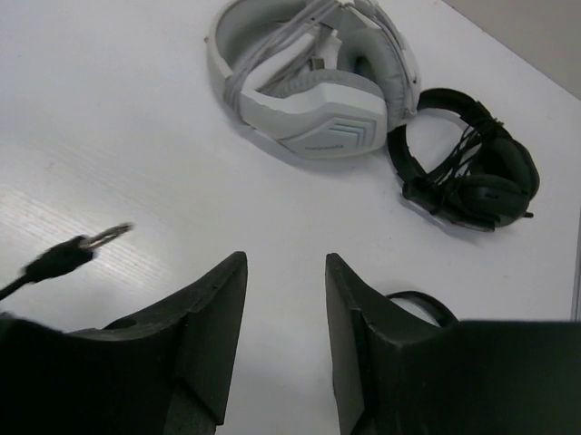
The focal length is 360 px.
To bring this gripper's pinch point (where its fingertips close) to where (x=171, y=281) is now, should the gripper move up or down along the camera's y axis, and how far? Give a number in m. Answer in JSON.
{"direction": "down", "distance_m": 0.040}

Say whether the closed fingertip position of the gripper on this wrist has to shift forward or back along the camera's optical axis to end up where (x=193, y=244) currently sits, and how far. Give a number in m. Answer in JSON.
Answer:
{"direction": "forward", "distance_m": 0.180}

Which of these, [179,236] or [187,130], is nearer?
[179,236]

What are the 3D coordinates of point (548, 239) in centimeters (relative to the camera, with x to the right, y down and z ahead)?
(34.5, 3.4, 48.5)

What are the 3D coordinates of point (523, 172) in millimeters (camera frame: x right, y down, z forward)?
(254, -48, 398)

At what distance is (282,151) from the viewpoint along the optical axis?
386mm

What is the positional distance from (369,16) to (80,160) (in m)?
0.32

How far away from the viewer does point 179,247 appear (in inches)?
12.76

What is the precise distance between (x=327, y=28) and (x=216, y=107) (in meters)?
0.16

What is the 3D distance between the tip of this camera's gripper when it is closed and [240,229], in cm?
20.4

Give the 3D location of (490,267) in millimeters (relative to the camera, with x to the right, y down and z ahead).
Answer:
(238, 66, 438)

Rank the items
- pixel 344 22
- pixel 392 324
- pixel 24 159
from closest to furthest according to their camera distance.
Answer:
pixel 392 324 → pixel 24 159 → pixel 344 22

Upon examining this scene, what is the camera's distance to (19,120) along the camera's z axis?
0.31m

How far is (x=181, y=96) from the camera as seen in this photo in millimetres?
364

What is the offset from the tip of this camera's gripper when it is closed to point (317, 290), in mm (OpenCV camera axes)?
(24, 56, 207)

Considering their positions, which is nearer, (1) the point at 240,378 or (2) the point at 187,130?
(1) the point at 240,378

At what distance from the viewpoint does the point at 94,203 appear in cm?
31.0

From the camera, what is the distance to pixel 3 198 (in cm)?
28.9

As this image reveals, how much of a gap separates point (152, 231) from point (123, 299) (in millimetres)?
62

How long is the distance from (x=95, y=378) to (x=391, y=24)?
1.279 feet

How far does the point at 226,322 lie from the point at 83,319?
0.786 feet

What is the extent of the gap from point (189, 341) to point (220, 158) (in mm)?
305

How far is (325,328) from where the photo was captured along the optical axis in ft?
1.14

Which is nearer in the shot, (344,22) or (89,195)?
(89,195)

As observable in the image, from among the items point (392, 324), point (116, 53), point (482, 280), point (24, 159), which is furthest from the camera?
point (482, 280)

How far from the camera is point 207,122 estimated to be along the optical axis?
366 mm

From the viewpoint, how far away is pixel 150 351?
0.06 metres
